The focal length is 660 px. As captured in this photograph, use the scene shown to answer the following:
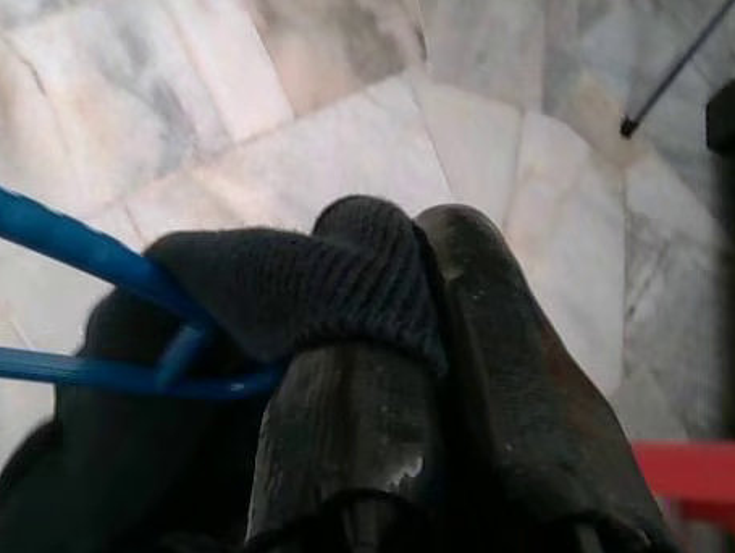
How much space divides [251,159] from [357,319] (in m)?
0.884

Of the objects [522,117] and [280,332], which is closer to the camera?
[280,332]

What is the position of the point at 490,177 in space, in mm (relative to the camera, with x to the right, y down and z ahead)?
(198, -161, 1092)

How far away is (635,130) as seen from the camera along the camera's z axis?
1277mm

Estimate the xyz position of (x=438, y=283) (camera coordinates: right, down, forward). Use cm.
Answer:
(0.7, 0.1, 7.0)

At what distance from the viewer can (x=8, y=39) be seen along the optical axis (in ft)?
2.685

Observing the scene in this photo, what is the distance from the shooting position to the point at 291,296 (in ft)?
0.221

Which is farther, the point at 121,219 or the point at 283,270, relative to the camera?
the point at 121,219

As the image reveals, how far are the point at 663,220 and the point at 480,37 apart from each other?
46.5cm

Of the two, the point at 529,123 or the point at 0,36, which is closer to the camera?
the point at 0,36

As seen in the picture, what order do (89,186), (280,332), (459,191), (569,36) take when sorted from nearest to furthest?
(280,332)
(89,186)
(459,191)
(569,36)

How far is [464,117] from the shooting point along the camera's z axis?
1.109 meters

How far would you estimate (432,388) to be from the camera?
0.200 ft

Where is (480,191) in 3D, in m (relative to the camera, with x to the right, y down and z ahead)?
(0.179, -0.135, 1.074)

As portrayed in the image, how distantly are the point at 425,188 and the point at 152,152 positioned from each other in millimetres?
414

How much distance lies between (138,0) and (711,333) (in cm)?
108.5

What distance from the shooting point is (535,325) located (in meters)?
0.070

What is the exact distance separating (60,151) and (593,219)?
0.855 metres

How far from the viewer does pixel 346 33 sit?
105.8 centimetres

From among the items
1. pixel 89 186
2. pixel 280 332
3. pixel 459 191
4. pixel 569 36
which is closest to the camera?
pixel 280 332

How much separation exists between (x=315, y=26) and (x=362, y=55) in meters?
0.087

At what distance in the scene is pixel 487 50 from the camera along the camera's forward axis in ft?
3.876

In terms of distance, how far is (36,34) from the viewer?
83.5 cm
